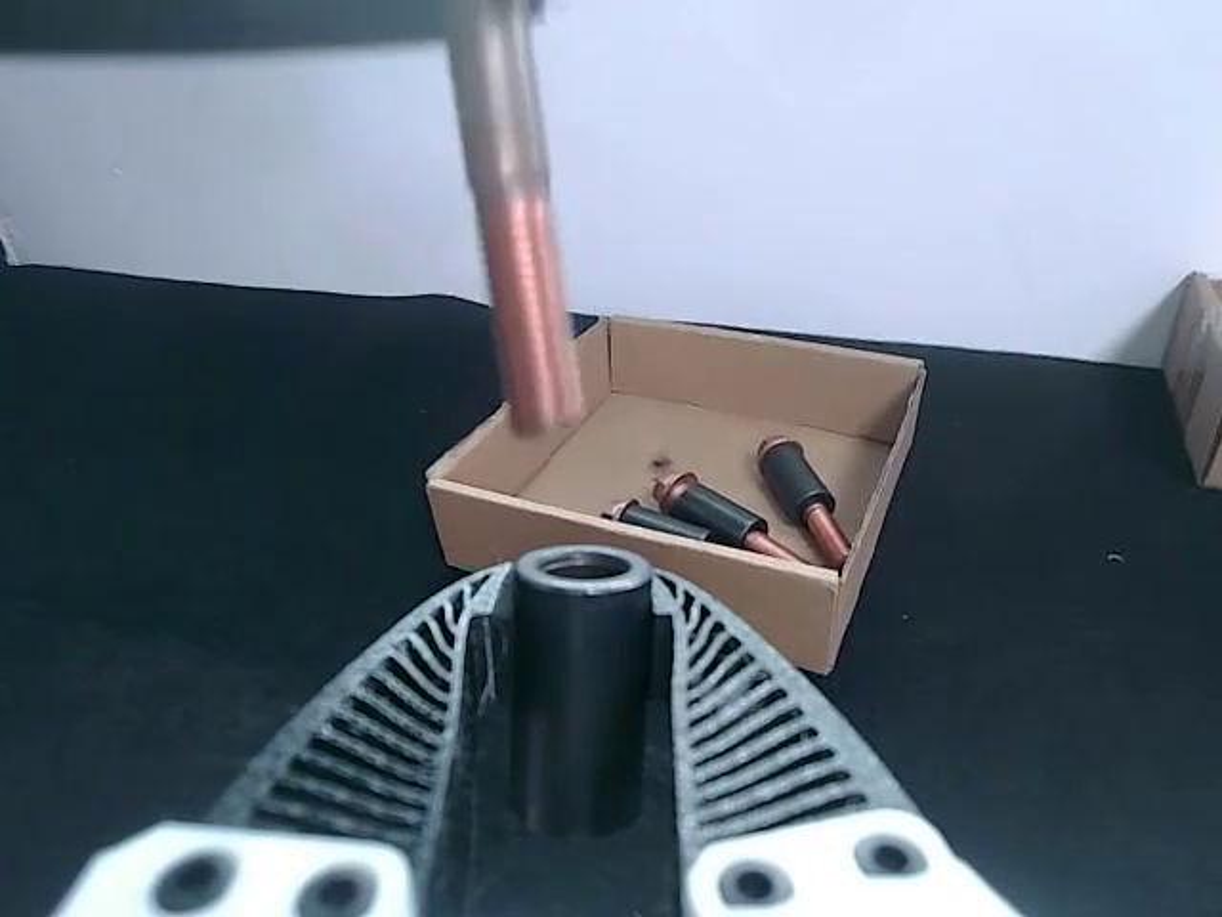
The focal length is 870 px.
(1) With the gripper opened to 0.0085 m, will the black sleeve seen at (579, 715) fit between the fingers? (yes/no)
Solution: No
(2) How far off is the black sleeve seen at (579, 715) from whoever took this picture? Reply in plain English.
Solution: From where the picture was taken, the black sleeve seen at (579, 715) is about 12.0 cm away.
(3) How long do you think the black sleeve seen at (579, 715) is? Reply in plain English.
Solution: The estimated length of the black sleeve seen at (579, 715) is 4.1 cm.
